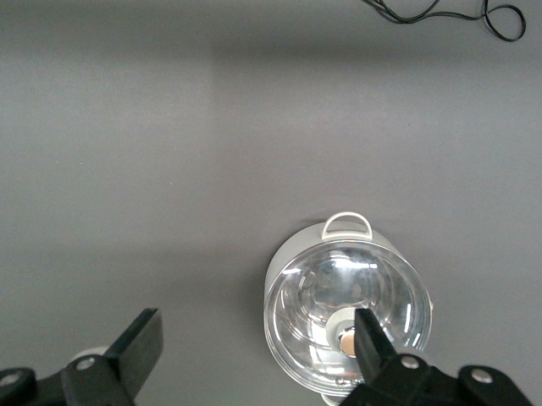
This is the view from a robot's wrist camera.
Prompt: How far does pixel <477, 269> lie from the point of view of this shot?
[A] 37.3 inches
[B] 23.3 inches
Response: B

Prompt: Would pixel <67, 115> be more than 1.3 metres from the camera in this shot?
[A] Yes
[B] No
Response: B

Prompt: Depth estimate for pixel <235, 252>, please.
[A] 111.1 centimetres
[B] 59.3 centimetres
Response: B

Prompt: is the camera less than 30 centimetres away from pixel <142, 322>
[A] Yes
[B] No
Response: A

